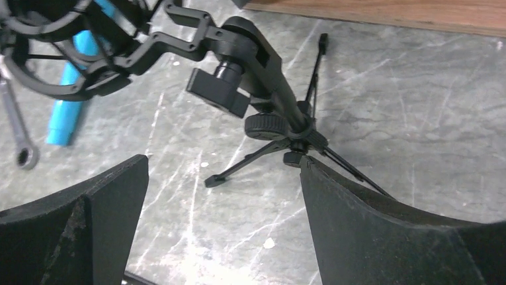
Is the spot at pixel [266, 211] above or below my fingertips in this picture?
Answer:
Below.
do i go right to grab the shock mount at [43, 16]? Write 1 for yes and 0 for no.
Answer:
0
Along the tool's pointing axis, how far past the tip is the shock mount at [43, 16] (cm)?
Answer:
5 centimetres.
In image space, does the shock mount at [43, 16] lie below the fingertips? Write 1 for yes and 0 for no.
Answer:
0.
